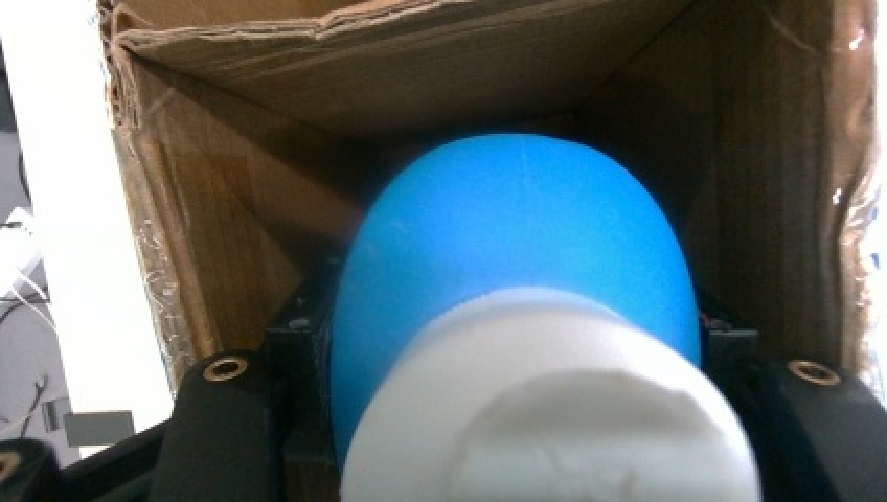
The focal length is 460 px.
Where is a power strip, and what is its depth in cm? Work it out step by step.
Location: (19, 249)
Edges: (20, 208), (20, 287)
Size in pixels = 287 - 208 = 79 px
True size ≈ 17.7 cm
Distance from the camera = focal length * true size / size in pixels = 460 * 17.7 / 79 = 103.1 cm
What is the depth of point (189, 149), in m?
0.074
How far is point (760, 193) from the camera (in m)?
0.075
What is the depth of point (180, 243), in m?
0.071
